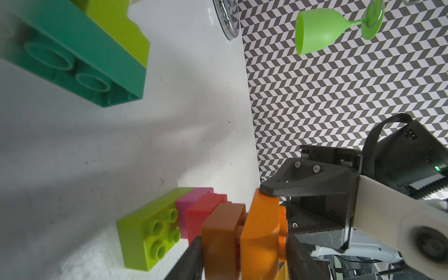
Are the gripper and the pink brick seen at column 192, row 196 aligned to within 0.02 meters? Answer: No.
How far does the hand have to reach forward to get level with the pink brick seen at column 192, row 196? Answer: It's 1.6 inches.
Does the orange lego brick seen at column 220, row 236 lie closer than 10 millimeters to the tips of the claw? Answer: No.
